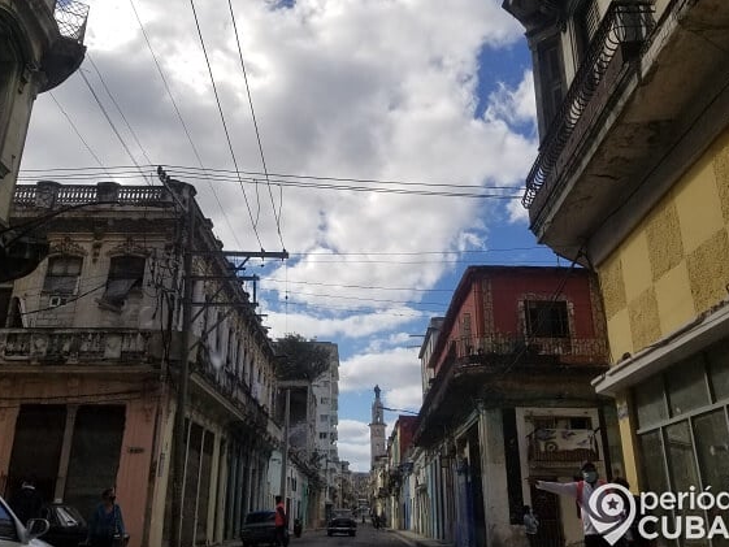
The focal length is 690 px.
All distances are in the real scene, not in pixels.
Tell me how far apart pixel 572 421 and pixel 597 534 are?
13.8 metres

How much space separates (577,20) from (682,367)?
18.4 ft

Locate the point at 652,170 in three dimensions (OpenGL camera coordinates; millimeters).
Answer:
(3590, 1280, -8556)

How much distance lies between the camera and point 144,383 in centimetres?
1966

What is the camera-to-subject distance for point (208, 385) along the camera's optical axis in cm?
2293

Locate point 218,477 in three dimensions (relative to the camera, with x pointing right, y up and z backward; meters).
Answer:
(-5.85, -8.19, -27.70)

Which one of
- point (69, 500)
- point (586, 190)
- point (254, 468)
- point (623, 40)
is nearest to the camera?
point (623, 40)

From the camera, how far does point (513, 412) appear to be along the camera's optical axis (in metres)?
21.3

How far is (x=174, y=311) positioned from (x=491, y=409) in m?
10.2

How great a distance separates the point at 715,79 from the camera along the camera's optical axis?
22.9 ft

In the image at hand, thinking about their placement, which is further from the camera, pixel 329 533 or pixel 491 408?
pixel 329 533

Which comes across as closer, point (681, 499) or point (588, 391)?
point (681, 499)

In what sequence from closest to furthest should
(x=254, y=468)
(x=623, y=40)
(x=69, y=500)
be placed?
(x=623, y=40) → (x=69, y=500) → (x=254, y=468)

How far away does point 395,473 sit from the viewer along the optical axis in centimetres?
7152

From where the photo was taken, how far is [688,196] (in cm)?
780

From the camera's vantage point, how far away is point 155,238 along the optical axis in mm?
21399

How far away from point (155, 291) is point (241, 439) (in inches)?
514

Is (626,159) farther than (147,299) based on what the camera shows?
No

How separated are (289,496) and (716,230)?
146 ft

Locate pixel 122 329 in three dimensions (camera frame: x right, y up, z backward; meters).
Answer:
(-7.07, -1.63, -20.01)

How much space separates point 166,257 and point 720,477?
1725 centimetres

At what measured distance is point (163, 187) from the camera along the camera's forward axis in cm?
2189

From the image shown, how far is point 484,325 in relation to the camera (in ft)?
75.8
